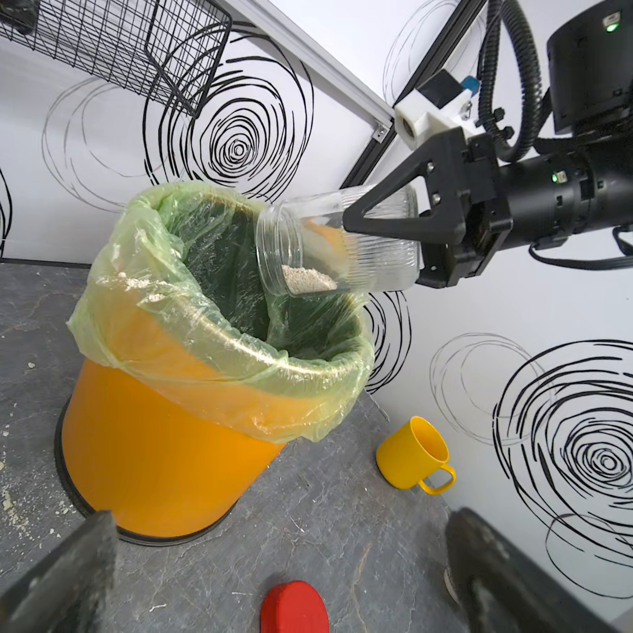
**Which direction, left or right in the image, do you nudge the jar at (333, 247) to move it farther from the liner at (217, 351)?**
Right.

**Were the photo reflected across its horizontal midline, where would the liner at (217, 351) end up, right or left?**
Left.

